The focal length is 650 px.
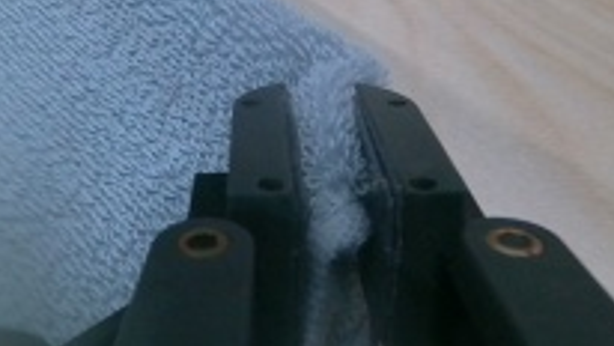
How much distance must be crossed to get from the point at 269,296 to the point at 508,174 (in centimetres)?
5.9

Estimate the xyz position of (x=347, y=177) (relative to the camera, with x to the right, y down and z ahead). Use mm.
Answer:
(6, 0, 96)

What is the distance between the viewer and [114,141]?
11.9 cm

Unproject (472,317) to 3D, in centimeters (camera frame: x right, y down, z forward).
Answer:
(1.6, 1.4, 6.8)

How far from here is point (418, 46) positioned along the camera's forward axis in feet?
0.429

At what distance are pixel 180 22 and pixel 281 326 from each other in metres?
0.073

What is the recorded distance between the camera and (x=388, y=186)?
80mm

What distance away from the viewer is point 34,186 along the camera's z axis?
0.384 feet

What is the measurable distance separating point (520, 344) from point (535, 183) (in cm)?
6.5

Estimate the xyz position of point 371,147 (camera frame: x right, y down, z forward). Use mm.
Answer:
(9, -4, 89)

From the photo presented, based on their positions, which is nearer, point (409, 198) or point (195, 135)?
point (409, 198)

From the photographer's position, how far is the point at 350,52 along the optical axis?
0.402 feet

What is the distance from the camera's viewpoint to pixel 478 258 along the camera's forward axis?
6.9 cm

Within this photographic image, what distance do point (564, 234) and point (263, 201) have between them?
0.063 metres

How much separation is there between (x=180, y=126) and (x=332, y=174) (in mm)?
35

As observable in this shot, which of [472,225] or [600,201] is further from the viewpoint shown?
[600,201]

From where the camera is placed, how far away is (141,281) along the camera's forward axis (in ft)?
0.208

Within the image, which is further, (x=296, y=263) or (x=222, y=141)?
(x=222, y=141)

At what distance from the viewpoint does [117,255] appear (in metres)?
0.106

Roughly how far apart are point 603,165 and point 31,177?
10.4 cm

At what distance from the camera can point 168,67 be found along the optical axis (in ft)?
0.410
